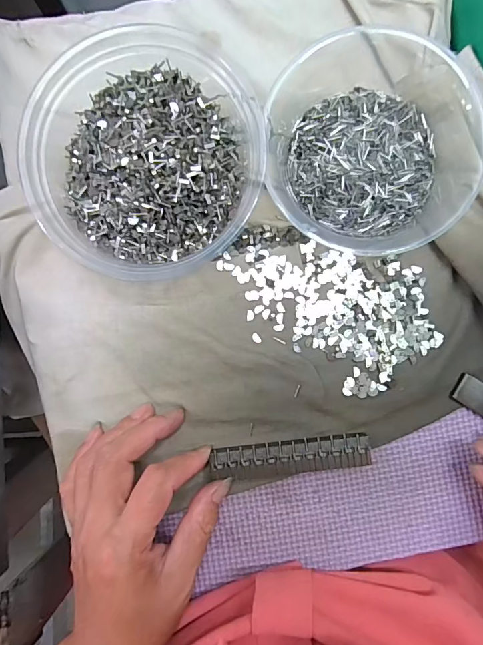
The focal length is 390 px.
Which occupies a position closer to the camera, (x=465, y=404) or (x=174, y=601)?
(x=174, y=601)

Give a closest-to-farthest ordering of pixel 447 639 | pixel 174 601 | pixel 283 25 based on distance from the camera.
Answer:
pixel 174 601 < pixel 447 639 < pixel 283 25

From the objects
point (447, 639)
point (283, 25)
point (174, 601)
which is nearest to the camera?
point (174, 601)

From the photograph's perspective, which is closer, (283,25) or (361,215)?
(361,215)

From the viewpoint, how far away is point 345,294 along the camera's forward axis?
0.249 metres

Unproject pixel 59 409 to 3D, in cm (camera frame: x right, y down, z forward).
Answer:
(-11.9, 5.7, 25.7)

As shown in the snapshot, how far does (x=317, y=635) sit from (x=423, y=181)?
0.259 m

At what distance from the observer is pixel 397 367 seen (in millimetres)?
247

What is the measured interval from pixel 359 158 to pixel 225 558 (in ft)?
0.852

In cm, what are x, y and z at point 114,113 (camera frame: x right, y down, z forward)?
(-7.3, -12.1, 22.7)

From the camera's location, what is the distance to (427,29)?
9.92 inches

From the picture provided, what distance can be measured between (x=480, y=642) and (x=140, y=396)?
25.0 centimetres

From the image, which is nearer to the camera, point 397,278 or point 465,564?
point 397,278

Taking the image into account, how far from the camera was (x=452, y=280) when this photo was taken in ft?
0.811

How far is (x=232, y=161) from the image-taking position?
237mm

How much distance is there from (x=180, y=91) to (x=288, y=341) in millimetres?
161

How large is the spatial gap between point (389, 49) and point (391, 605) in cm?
34.8

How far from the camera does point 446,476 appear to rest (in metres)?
0.247

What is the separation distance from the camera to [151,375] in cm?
25.0

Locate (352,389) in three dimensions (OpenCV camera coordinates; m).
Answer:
(0.070, 0.042, 0.247)

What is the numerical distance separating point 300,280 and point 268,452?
0.356ft

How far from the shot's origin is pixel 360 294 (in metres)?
0.248

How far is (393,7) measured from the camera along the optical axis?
0.261 metres
